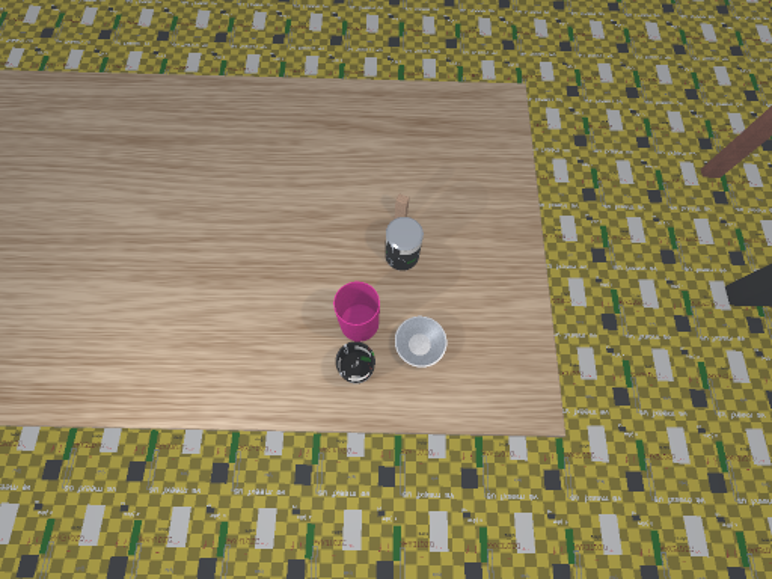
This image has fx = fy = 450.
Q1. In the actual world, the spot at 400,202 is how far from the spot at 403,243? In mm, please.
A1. 111

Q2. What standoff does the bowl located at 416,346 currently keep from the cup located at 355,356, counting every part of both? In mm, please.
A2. 46

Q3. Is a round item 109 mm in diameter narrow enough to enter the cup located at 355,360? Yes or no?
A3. no

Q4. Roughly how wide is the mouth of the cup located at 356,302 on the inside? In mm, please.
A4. 79

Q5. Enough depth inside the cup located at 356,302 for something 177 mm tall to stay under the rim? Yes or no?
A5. no

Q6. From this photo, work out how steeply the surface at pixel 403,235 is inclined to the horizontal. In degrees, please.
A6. 0

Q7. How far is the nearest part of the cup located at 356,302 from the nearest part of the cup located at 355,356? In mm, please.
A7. 13

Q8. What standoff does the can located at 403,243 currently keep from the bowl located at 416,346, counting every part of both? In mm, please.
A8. 113

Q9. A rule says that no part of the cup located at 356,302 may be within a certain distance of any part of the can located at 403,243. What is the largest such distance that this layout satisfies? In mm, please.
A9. 99

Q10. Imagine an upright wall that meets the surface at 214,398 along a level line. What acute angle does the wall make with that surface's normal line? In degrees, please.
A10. 0

